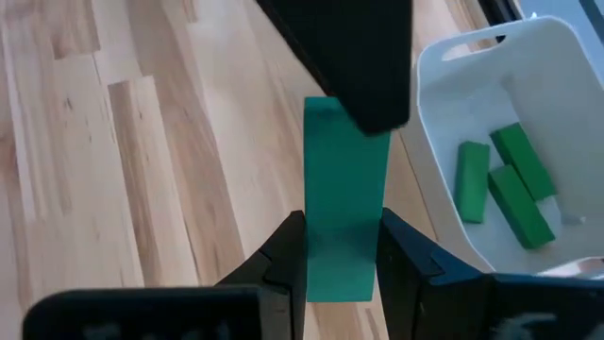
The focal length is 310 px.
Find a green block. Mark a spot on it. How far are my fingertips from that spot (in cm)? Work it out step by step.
Where the fingertips would meet: at (338, 223), depth ≈ 10.9 cm
Green block: at (514, 201), depth ≈ 27.8 cm
Forward = object depth - fingertip depth = 27.8 - 10.9 = 16.9 cm
Right of the fingertips ≈ 17.8 cm
Down from the fingertips ≈ 1.0 cm
Straight-line distance = √(forward² + right² + down²) = √(16.9² + 17.8² + 1.0²) = 24.6 cm
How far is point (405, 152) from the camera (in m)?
0.301
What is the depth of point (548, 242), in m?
0.281
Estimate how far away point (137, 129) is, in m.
0.288
